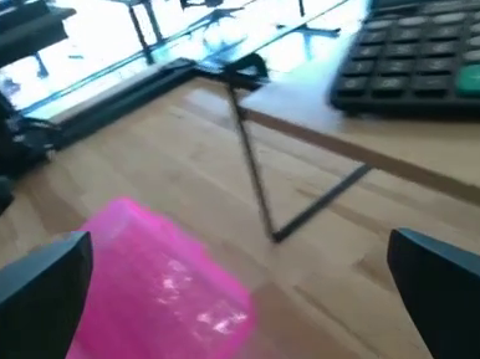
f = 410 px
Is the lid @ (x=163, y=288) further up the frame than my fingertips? no
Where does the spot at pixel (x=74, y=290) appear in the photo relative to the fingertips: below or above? below
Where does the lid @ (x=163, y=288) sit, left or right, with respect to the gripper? left
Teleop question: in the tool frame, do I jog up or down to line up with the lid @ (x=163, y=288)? down
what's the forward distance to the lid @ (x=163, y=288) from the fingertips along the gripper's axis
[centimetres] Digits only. 21.6
